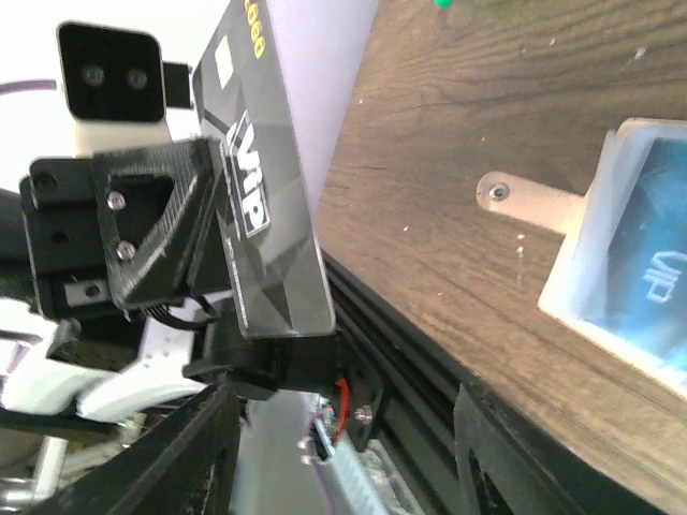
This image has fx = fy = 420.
In terms of distance from the camera, does the point at (208, 305) exceed the point at (167, 131)? (Y/N)
Y

What's the camera's distance to the point at (669, 172) in m? A rough figure will do. Tell me briefly.
Estimated at 0.18 m.

From the camera, how far is the point at (201, 354) in m? A rough figure will do. Answer in a sentence.
That's 0.37 m.

Along the viewing direction, how far away is the point at (228, 218) in m? A rough figure will do. Tell me briefly.
0.13 m, roughly.

camera to the point at (373, 130) distance pls
Give it in m. A rough figure will do. Tell me briefly.
Depth: 0.51 m.

From the camera's point of view, is the point at (484, 147) more than 0.1 m away? (Y/N)
Y

